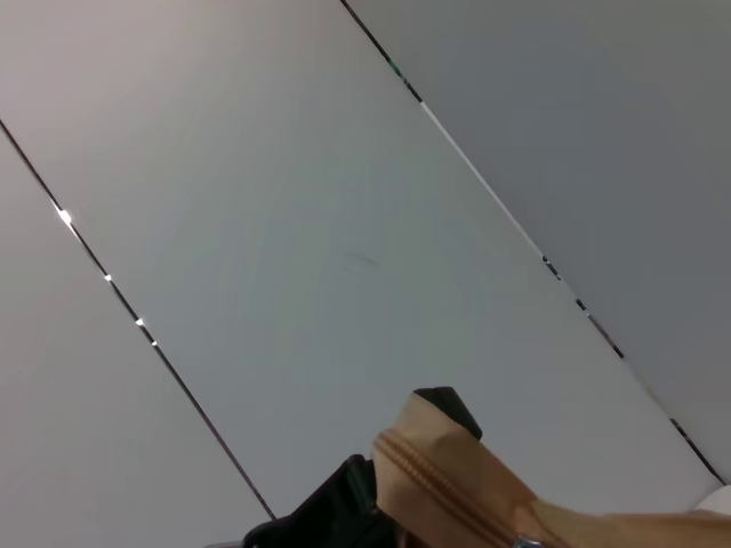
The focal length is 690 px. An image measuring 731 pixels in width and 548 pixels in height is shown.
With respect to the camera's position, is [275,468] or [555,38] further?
[275,468]

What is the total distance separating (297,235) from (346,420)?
210 mm

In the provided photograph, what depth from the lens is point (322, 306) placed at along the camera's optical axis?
0.756 m

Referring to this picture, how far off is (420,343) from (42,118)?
48.5 cm

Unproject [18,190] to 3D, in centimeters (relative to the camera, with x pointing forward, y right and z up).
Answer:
(75.0, -38.0, 9.2)

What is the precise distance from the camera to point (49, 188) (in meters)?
0.755

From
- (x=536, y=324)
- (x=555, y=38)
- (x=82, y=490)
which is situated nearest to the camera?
(x=555, y=38)

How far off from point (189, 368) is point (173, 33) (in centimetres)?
38.7

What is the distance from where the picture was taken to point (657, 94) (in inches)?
22.86

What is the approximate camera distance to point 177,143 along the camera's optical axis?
2.556ft

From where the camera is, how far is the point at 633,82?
1.942ft

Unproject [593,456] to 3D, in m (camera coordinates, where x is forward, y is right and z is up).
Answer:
(0.750, 0.237, -0.194)

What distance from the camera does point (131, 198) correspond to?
761 millimetres

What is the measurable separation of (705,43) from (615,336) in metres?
0.348

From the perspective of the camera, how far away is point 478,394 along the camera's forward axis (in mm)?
753

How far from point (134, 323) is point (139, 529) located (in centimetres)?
20.6

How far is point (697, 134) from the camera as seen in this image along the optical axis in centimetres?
57.3

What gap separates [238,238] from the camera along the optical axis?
76.3cm

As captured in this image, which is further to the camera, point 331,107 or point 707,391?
point 331,107

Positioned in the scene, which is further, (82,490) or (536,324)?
(536,324)

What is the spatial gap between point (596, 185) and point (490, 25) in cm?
18.7

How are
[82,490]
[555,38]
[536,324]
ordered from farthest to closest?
[536,324] → [82,490] → [555,38]

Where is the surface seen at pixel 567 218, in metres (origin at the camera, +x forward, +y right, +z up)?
(0.736, 0.206, 0.061)
